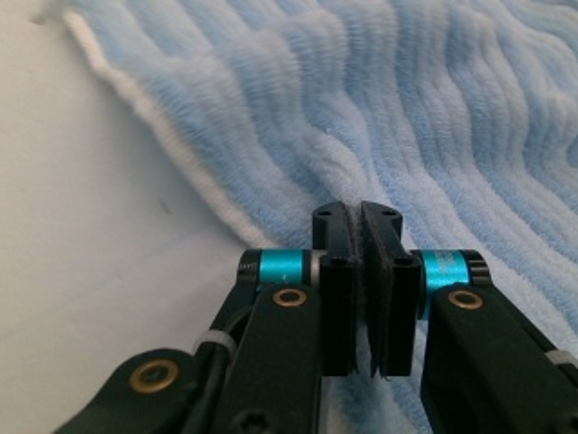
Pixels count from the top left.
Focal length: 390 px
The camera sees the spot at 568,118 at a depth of 5.6 inches.
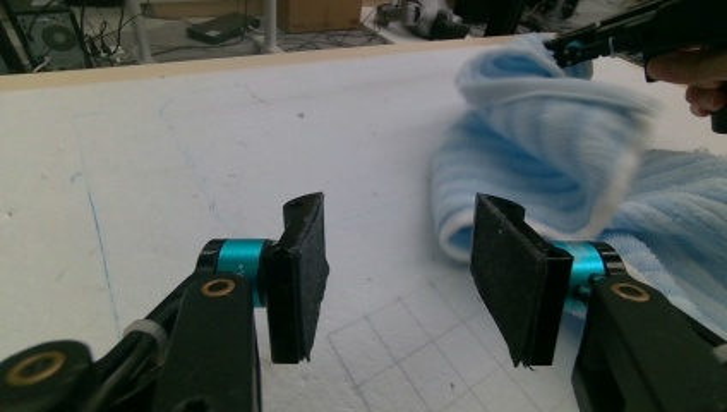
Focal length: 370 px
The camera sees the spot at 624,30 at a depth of 9.5 inches.
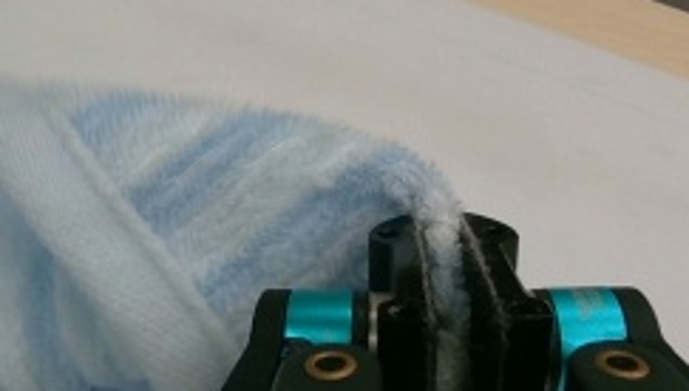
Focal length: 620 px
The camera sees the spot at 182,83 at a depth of 8.2 inches.
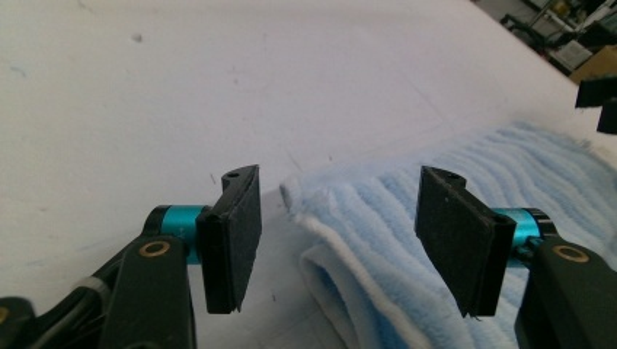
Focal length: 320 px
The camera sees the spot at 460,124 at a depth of 9.9 inches.
